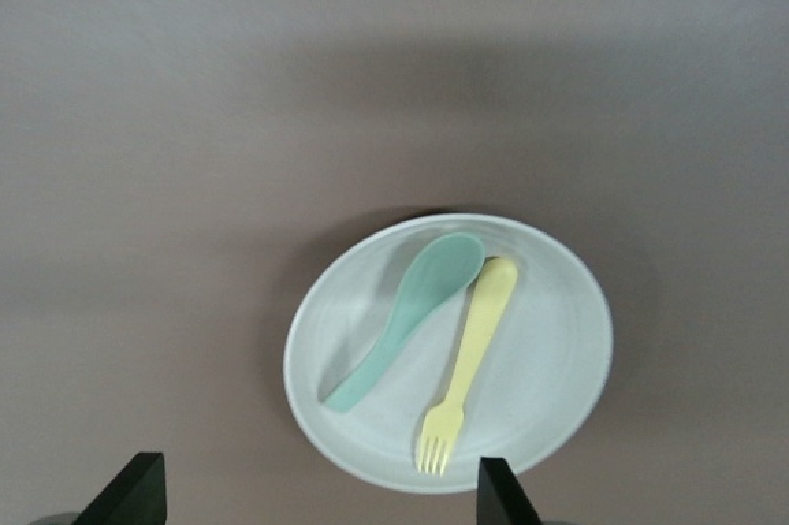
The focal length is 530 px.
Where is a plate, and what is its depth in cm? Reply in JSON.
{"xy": [540, 378], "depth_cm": 35.4}
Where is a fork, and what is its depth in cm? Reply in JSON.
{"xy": [498, 275], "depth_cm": 32.1}
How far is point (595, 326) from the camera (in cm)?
32.3
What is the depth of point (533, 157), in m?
0.303
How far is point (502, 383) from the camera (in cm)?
35.8
